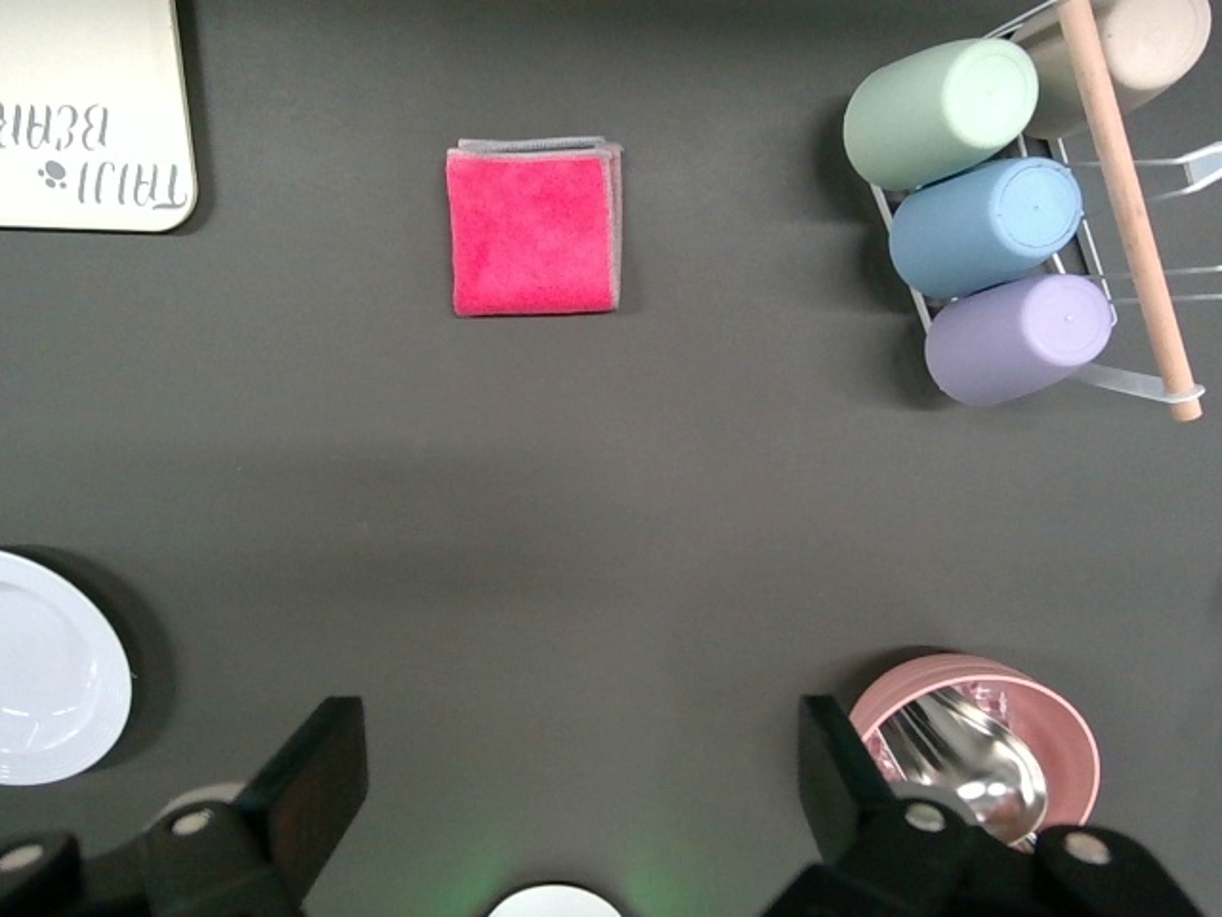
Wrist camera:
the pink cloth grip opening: 0.118 m
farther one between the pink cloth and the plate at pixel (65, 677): the plate
